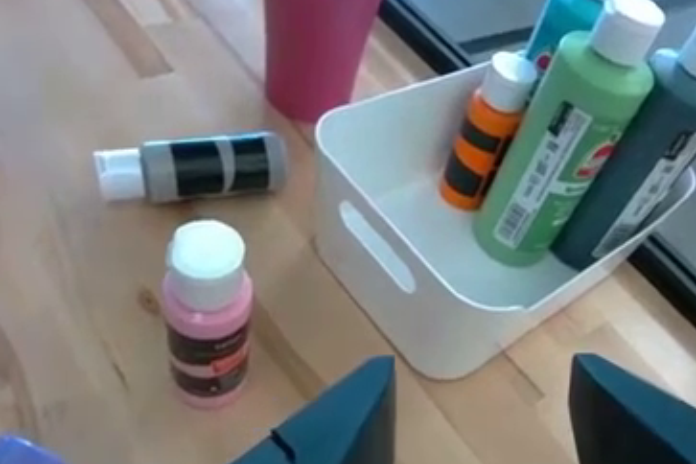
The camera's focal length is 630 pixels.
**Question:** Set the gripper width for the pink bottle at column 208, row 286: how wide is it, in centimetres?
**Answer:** 3.1 centimetres

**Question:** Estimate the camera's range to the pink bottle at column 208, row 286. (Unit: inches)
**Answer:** 8.6 inches

